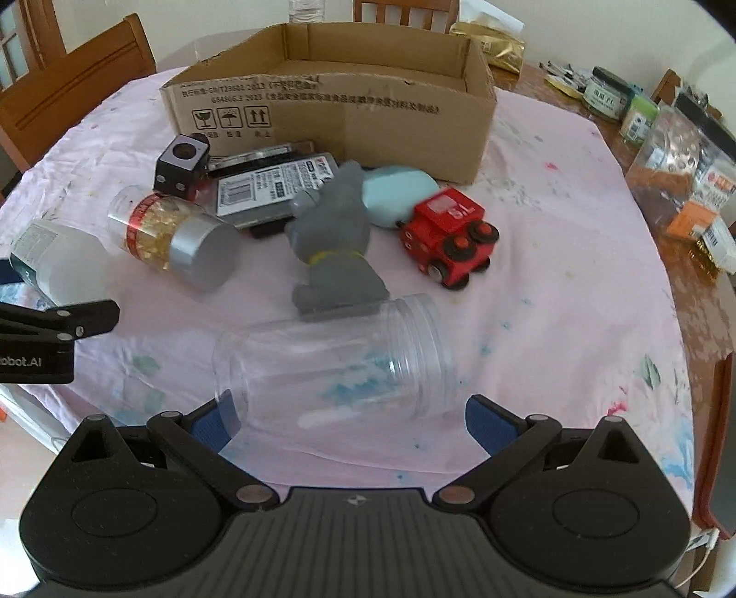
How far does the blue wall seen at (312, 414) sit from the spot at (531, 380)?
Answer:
Not visible
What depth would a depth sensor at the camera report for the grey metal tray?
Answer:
Not found
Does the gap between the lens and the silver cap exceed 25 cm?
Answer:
No
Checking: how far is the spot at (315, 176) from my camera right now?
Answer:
20.7 cm
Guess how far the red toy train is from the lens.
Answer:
17.7 cm
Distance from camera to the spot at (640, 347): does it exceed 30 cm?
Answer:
No
